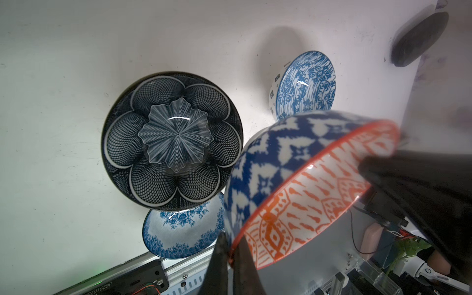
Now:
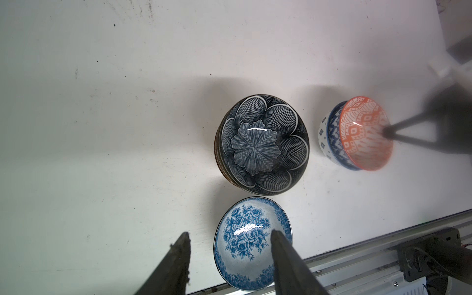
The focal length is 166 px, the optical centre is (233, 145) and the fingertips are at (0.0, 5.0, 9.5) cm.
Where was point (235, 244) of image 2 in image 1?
[175, 216]
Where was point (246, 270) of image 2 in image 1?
[186, 236]
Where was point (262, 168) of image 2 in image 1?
[190, 158]
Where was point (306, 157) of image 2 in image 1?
[238, 156]
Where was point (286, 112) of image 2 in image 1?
[214, 93]
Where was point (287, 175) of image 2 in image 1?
[216, 174]
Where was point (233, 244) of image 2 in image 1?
[173, 216]
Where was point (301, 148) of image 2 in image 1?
[234, 141]
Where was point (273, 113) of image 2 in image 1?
[198, 92]
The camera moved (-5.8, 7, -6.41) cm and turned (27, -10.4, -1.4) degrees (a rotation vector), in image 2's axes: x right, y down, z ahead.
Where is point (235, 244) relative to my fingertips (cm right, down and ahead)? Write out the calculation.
In image 1: (175, 216)
Lens distortion: small
Without the rotation = (175, 216) rotated by (-27, 10.4, 1.4) degrees = (188, 332)
Shift in y = 332 - 244 = 88 px
Pixels from centre = 332 - 145 = 187 px
Depth = (focal length * move down - pixels from centre * move ahead) / shift = (166 * 7 - 187 * (-6.41)) / 88 = (1162 - (-1198.67)) / 88 = 2360.67 / 88 = 26.8 cm
Right of the camera ≈ 0.5 cm
Down from the camera ≈ 15.0 cm
Offset = (right, down, depth) - fingertips = (0.5, 15.0, 26.8) - (0.0, 5.0, 9.5) = (0.5, 10.0, 17.3) cm
Between the fingers? no
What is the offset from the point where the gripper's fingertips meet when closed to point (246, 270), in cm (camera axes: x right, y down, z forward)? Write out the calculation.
In image 1: (186, 236)
Lens distortion: small
Without the rotation = (186, 236) rotated by (-27, 10.4, 1.4) degrees = (197, 376)
Shift in y = 376 - 270 = 106 px
Pixels from centre = 376 - 145 = 231 px
Depth = (focal length * move down - pixels from centre * move ahead) / shift = (166 * 7 - 231 * (-6.41)) / 106 = (1162 - (-1480.71)) / 106 = 2642.71 / 106 = 24.9 cm
Right of the camera ≈ 2.1 cm
Down from the camera ≈ 17.6 cm
Offset = (right, down, depth) - fingertips = (2.1, 17.6, 24.9) - (0.0, 5.0, 9.5) = (2.1, 12.6, 15.4) cm
Between the fingers? no
